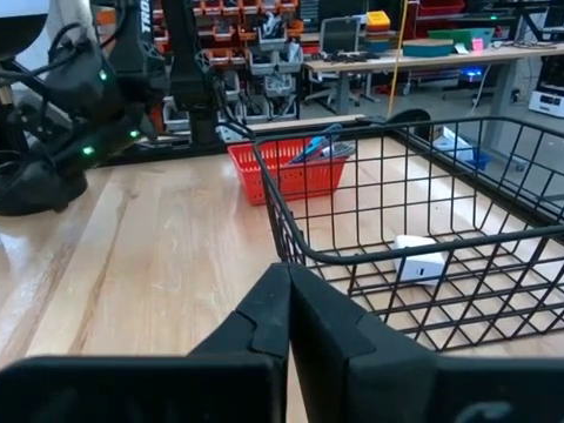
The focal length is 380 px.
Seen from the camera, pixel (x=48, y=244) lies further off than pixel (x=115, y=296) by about 8 cm.
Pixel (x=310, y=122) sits 85 cm from the camera.
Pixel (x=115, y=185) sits 61 cm from the camera.
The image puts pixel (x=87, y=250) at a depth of 43 cm.
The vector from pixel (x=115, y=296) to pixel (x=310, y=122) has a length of 61 cm.
